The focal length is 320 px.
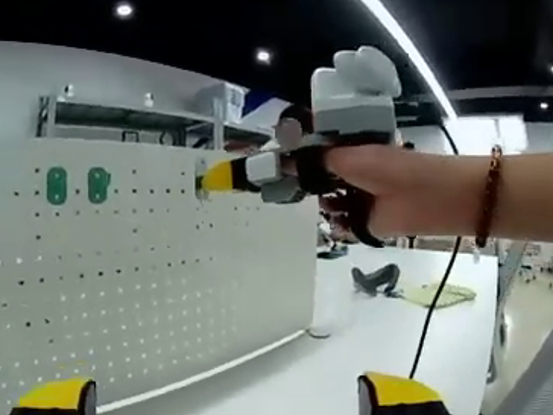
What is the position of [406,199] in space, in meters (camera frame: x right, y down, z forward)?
(0.088, -0.006, 0.204)

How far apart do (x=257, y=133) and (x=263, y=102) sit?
124.4 centimetres

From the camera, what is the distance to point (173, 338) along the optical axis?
433 mm

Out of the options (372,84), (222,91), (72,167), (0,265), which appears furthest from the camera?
(222,91)

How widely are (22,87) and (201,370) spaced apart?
2.801 metres

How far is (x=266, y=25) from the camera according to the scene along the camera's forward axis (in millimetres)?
3149

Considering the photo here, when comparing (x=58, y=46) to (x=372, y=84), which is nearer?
(x=372, y=84)

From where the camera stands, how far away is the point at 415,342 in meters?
0.615

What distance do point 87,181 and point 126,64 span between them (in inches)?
119.94

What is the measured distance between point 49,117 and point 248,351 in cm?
201.6

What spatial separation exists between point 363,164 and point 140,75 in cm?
327.6

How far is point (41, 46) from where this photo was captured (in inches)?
80.70

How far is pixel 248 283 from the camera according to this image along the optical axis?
0.553 metres

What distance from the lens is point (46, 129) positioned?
1.681 m

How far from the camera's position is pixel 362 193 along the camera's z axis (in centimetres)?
24.7

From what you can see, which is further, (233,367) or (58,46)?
(58,46)

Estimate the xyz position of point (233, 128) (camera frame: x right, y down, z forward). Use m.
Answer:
(-0.414, -0.789, 3.118)

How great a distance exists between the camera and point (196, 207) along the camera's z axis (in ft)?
1.533

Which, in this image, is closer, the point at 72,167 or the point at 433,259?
the point at 72,167

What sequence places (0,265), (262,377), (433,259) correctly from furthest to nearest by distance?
(433,259) > (262,377) > (0,265)

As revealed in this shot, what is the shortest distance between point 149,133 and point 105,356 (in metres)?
2.959

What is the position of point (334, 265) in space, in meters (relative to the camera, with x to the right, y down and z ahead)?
(0.280, 0.266, 1.484)

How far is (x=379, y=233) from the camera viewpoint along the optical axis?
231 millimetres
